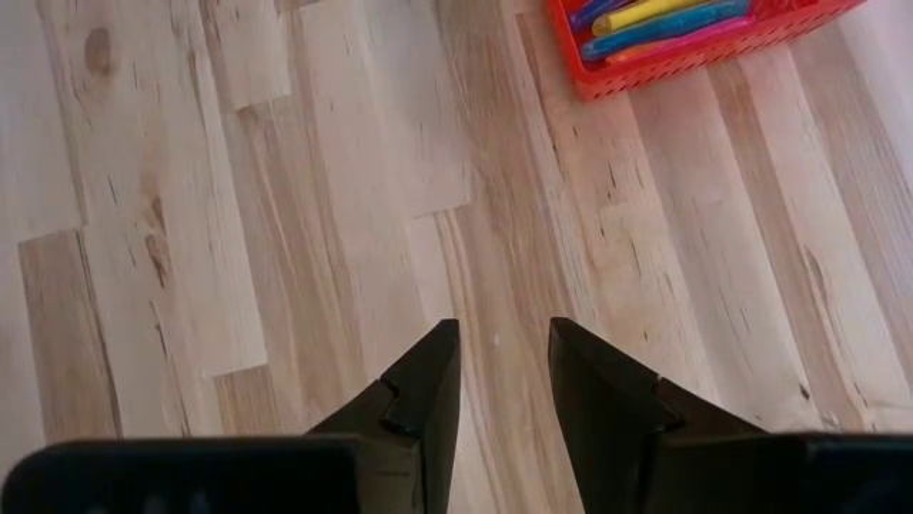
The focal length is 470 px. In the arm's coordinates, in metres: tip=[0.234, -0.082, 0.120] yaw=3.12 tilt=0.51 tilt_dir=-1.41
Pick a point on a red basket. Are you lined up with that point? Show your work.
Red basket: at (597, 77)
Spot straight below the gripper: (512, 331)
Offset right in the picture ≈ 0.037 m
Offset up in the picture ≈ 0.107 m
Picture right, in the arm's axes = (cos(yaw), sin(yaw)) = (cos(3.12), sin(3.12)) = (-1.000, 0.022)
Picture up, in the arm's axes = (-sin(yaw), cos(yaw)) = (-0.022, -1.000)
Move = offset right * picture right + offset up * picture up = 0.037 * (-1.000, 0.022) + 0.107 * (-0.022, -1.000) = (-0.039, -0.106) m
Goal = tip + move = (0.234, -0.082) + (-0.039, -0.106) = (0.195, -0.188) m
Distance to move = sqrt((-0.039)^2 + (-0.106)^2) = 0.113 m
Lined up (within 0.02 m)? 0.113 >= 0.02, so no
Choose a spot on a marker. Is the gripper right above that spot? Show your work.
Marker: at (674, 26)
Spot straight below the gripper: (512, 331)
Offset right in the picture ≈ 0.085 m
Offset up in the picture ≈ 0.156 m
Picture right, in the arm's axes = (cos(yaw), sin(yaw)) = (cos(3.12), sin(3.12)) = (-1.000, 0.022)
Picture up, in the arm's axes = (-sin(yaw), cos(yaw)) = (-0.022, -1.000)
Move = offset right * picture right + offset up * picture up = 0.085 * (-1.000, 0.022) + 0.156 * (-0.022, -1.000) = (-0.088, -0.154) m
Goal = tip + move = (0.234, -0.082) + (-0.088, -0.154) = (0.146, -0.236) m
Distance to move = sqrt((-0.088)^2 + (-0.154)^2) = 0.177 m
Lined up (within 0.02 m)? 0.177 >= 0.02, so no
